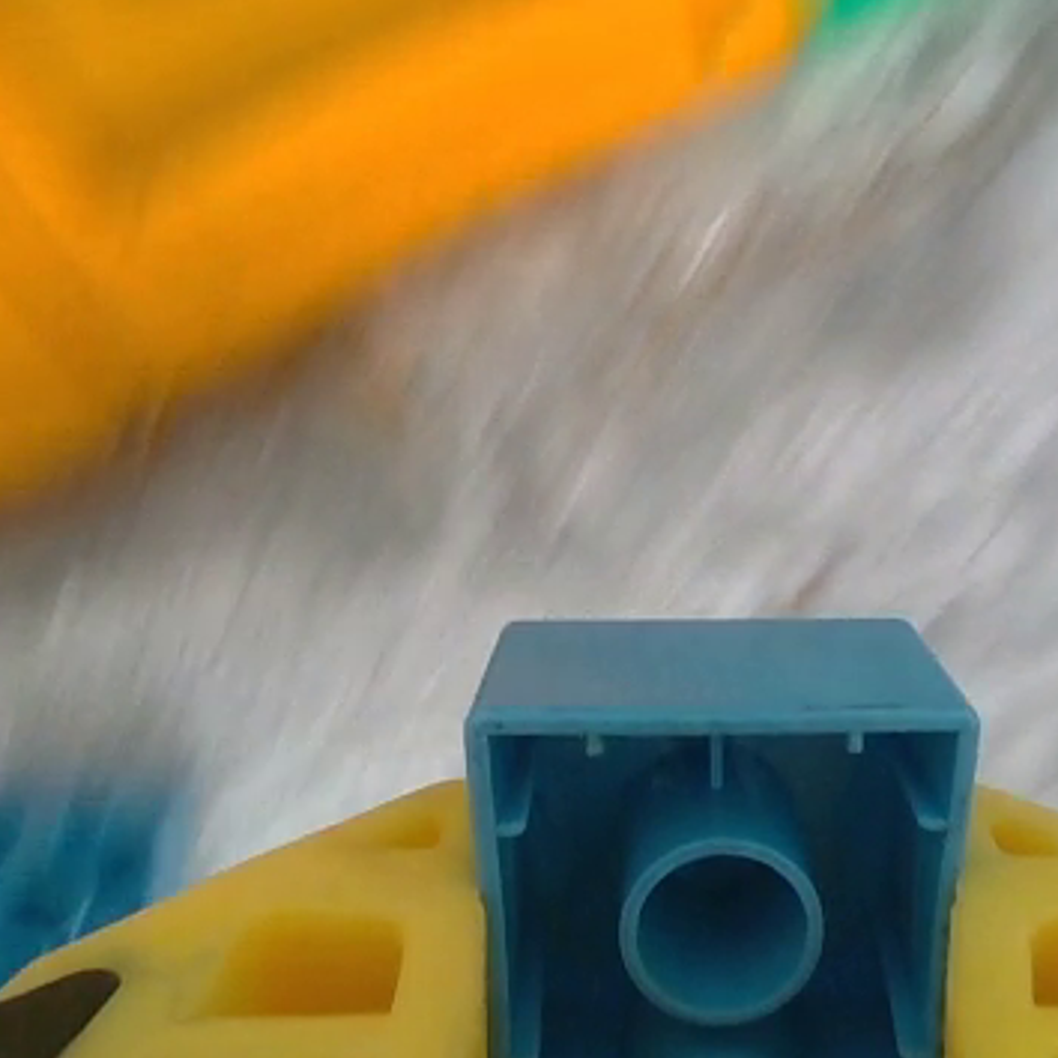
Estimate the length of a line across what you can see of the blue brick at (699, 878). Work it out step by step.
Actual span ≈ 2.9 cm
Endpoints: (482, 878), (954, 878)
Span in pixels = 954 - 482 = 472 px
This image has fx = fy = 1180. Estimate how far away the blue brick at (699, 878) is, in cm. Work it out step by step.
Depth = focal length × actual span / span in pixels = 1180 × 2.9 / 472 = 7.2 cm
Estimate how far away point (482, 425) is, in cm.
20.3
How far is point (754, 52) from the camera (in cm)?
18.9
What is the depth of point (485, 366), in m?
0.205
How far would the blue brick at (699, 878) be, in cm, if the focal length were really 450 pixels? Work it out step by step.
Depth = focal length × actual span / span in pixels = 450 × 2.9 / 472 = 2.8 cm
